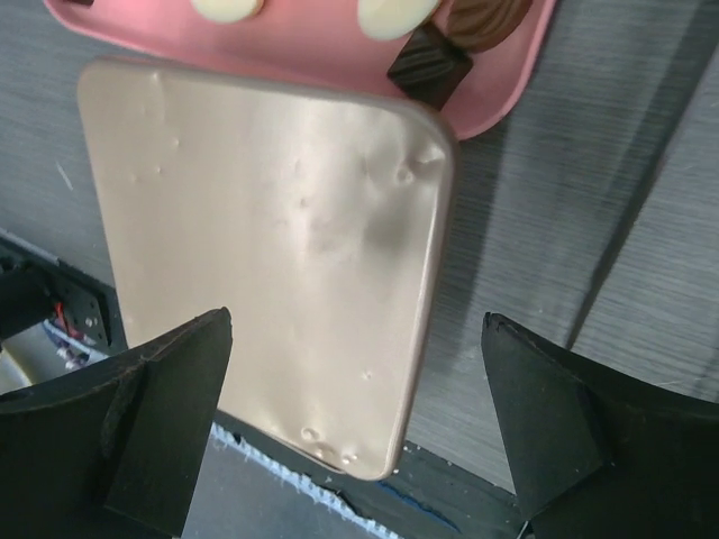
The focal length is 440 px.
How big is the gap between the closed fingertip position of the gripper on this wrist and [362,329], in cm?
3.5

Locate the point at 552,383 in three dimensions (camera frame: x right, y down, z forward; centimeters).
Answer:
(4.1, 2.5, 9.4)

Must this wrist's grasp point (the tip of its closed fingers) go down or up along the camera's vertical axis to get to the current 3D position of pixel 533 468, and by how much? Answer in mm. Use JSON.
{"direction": "down", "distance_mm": 30}

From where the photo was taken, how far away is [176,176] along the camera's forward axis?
0.197 metres

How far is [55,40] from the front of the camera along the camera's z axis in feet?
0.999

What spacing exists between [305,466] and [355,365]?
0.230 metres

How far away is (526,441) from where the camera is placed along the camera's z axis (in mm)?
108

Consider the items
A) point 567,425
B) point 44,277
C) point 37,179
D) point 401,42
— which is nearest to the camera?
point 567,425

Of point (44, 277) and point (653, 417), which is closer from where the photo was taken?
point (653, 417)

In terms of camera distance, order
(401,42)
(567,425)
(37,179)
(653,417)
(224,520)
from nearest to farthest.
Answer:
(653,417), (567,425), (401,42), (37,179), (224,520)

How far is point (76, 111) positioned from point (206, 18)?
0.161 metres

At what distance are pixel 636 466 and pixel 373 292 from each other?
116 mm

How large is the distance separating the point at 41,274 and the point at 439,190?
0.472 meters

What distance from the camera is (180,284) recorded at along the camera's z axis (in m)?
0.227

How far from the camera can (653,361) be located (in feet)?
0.650

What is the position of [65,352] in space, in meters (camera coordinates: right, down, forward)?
(-0.361, 0.101, 0.532)

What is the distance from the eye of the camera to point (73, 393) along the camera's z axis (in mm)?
75

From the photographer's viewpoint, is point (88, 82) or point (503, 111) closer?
point (503, 111)

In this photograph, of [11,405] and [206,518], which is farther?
[206,518]

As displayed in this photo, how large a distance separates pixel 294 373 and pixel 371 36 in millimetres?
154

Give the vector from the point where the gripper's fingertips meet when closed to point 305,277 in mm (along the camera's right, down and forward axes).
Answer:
(-21, -14, 37)

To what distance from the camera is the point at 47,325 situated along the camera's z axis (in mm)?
524

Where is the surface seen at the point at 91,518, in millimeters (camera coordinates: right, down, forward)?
(-48, 44, 78)

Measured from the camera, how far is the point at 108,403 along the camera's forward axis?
7.9 cm

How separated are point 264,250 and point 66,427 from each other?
0.128 meters

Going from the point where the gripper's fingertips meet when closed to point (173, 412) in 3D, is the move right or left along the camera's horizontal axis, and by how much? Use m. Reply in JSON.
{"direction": "left", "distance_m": 0.042}

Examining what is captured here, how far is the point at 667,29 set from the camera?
149 millimetres
